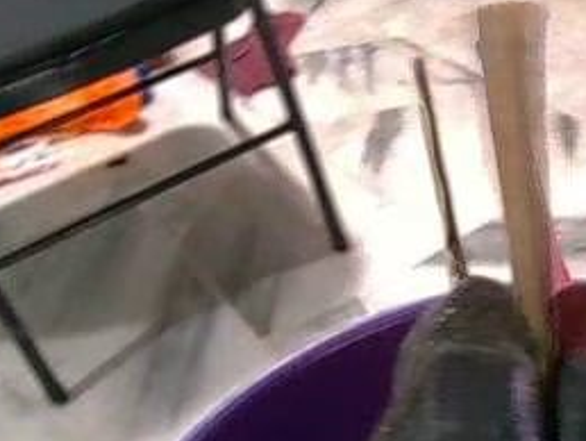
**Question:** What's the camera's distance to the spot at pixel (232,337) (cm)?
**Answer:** About 115.3 cm

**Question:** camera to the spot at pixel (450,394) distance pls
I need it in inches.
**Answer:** About 2.7 in

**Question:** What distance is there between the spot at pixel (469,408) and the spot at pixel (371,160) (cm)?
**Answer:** About 129.7 cm

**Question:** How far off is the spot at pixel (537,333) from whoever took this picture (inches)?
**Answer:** About 3.3 in

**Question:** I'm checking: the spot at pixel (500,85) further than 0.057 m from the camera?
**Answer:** Yes

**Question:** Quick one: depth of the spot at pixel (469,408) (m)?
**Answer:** About 0.067 m

